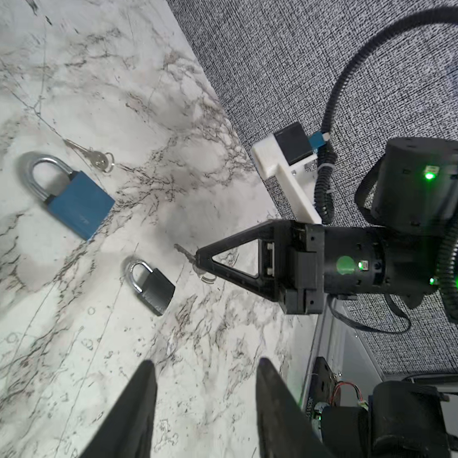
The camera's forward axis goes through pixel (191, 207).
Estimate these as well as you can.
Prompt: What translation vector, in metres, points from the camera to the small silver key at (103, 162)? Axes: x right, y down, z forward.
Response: (-0.101, -0.050, 0.276)

